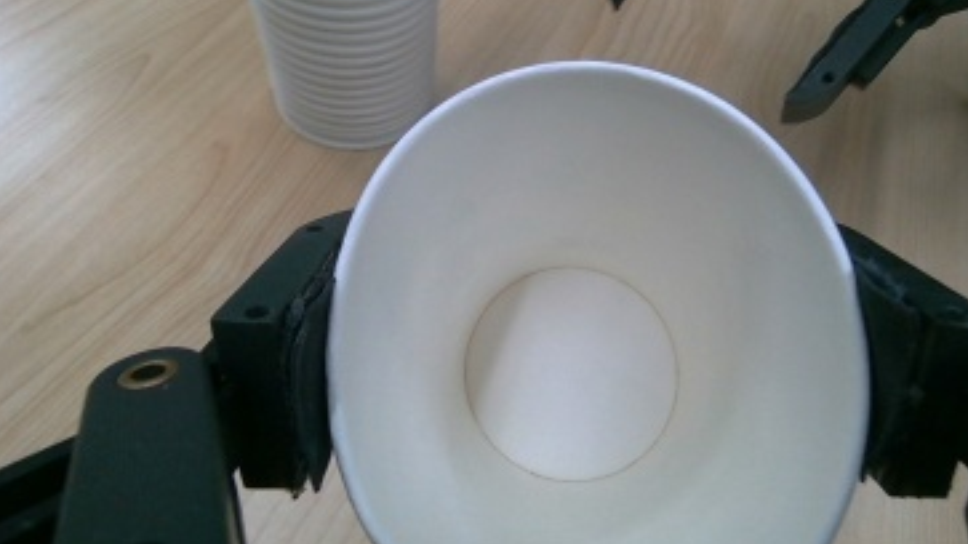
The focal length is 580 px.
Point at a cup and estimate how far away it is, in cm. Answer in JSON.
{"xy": [585, 321], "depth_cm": 11.3}
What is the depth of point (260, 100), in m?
0.262
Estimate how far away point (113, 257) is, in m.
0.213
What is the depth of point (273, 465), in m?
0.069
